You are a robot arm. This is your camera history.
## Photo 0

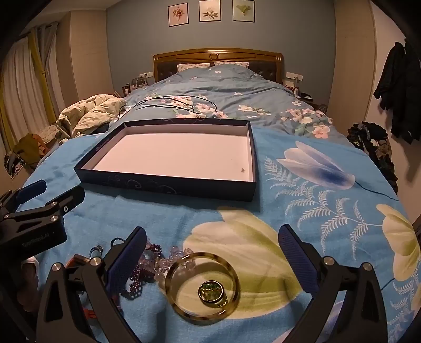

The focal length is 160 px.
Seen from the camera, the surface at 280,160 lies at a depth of 25.6 centimetres.
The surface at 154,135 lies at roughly 33.6 centimetres from the camera.
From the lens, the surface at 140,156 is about 27.6 centimetres away.
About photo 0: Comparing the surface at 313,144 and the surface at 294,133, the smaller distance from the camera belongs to the surface at 313,144.
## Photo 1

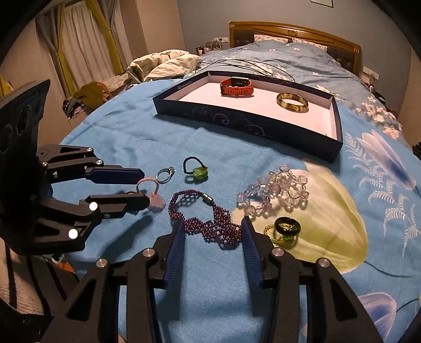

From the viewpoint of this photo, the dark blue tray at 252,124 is 18.6 centimetres away.
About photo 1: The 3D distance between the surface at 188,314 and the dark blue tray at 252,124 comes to 20.5 centimetres.
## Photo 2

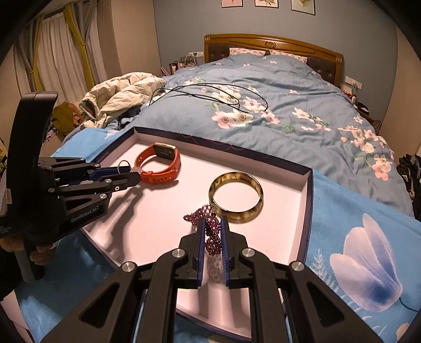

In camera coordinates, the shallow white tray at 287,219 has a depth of 16.2 centimetres.
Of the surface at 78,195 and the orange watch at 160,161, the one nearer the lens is the surface at 78,195.
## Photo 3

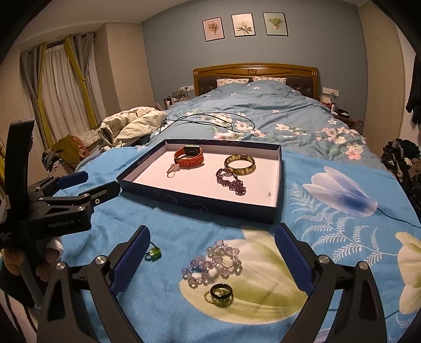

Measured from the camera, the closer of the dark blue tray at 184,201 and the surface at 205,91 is the dark blue tray at 184,201.
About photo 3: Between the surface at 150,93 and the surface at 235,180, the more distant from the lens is the surface at 150,93.
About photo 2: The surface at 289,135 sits 46.7 centimetres from the camera.
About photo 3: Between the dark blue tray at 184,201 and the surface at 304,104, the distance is 135.1 centimetres.
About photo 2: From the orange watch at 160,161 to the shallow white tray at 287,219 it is 19.1 centimetres.
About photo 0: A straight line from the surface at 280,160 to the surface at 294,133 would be 44.8 centimetres long.
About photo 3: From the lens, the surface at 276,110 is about 105.6 centimetres away.
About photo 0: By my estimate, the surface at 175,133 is 33.6 centimetres from the camera.
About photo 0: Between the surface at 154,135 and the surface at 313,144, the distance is 36.0 centimetres.
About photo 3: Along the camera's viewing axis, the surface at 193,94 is 237.6 centimetres out.
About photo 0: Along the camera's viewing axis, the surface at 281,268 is 12.8 centimetres out.
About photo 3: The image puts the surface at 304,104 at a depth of 107.2 centimetres.
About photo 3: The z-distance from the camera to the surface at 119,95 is 196.7 centimetres.
